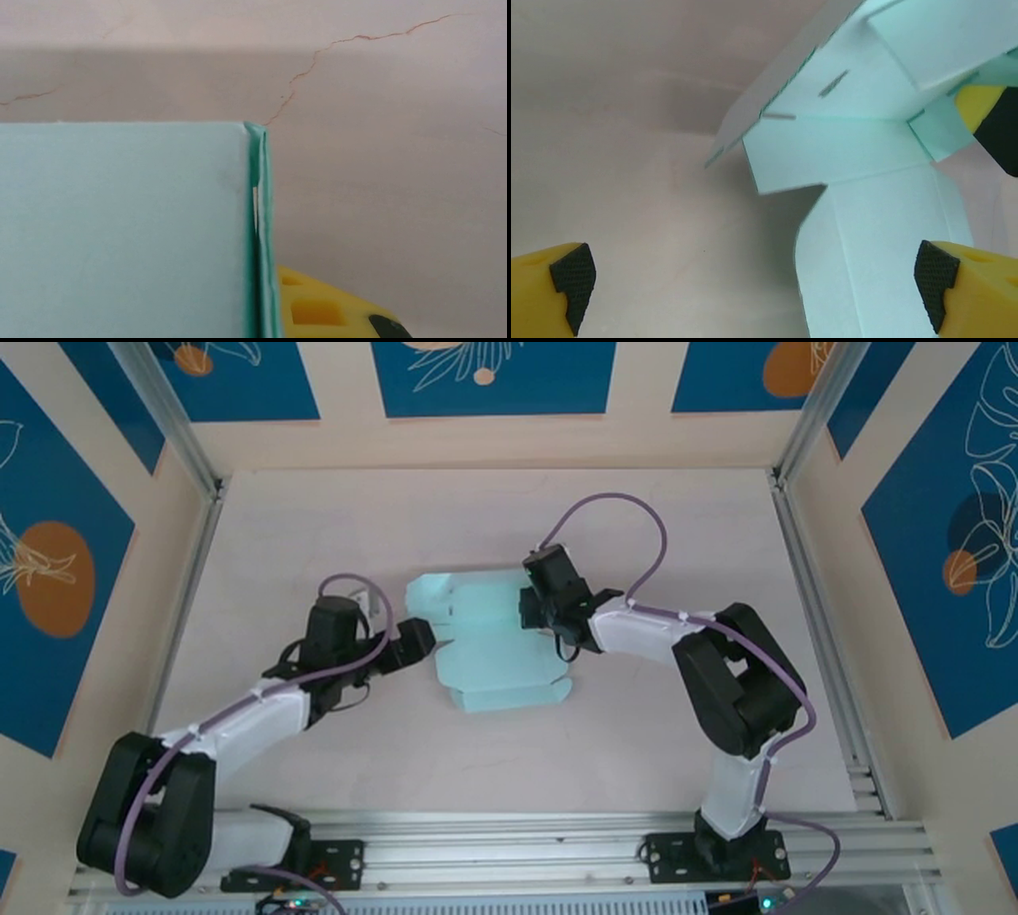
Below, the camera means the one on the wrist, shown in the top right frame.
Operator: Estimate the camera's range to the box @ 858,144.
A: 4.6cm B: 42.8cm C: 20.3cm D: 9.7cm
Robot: C
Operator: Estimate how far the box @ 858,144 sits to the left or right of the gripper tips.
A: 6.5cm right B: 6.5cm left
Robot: A
